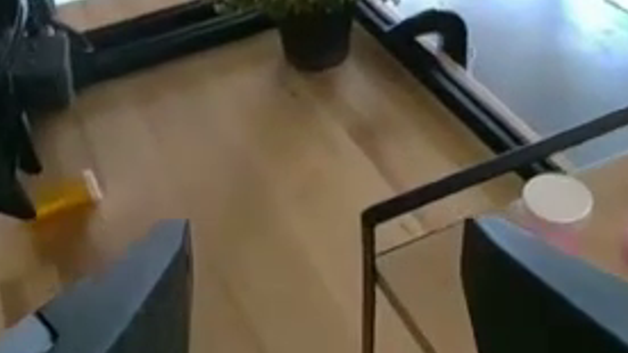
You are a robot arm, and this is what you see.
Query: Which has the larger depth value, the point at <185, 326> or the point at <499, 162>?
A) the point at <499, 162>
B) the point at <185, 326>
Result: A)
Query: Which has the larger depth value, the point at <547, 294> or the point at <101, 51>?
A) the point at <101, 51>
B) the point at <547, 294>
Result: A)
